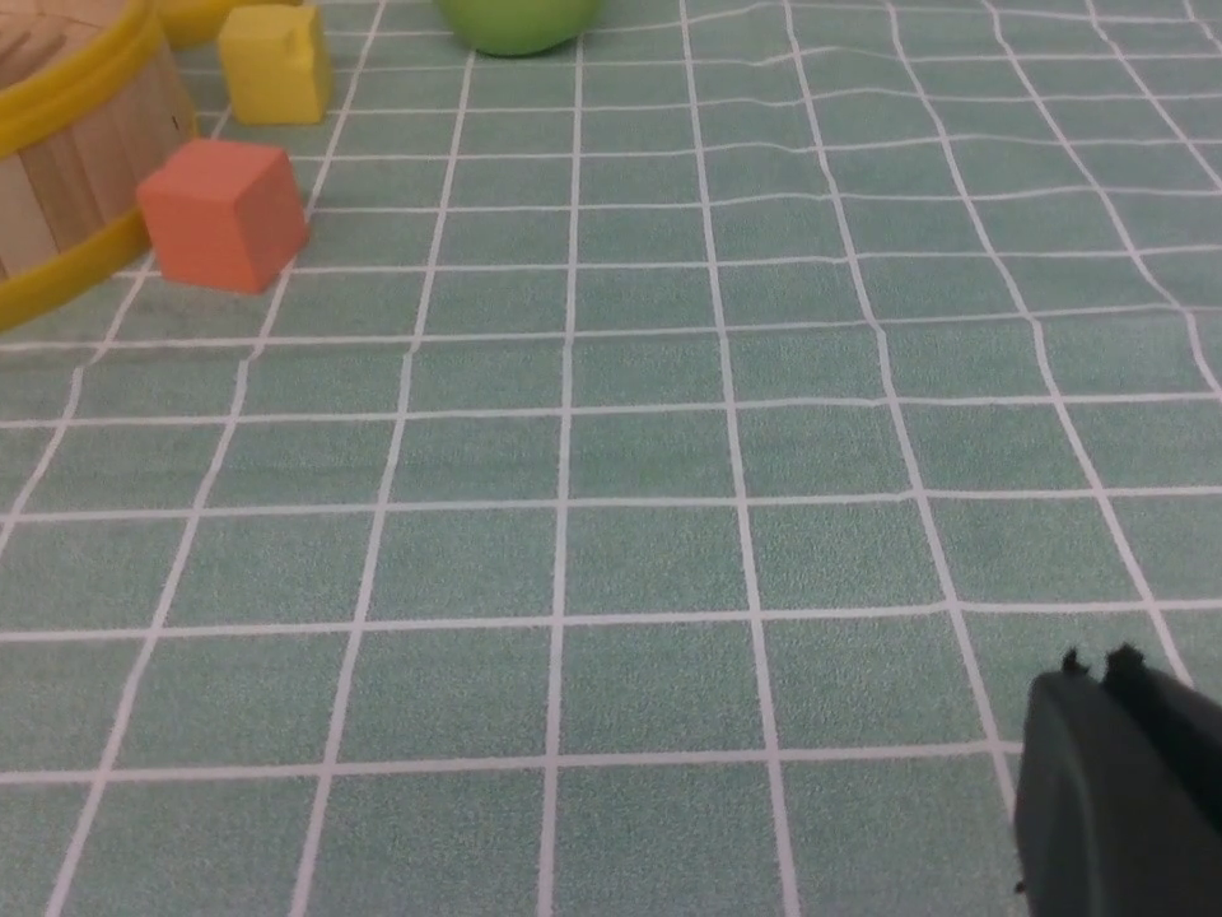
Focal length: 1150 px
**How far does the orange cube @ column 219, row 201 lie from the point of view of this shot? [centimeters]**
About 36.3 centimeters.

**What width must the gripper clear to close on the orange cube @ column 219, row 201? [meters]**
About 0.052 meters.

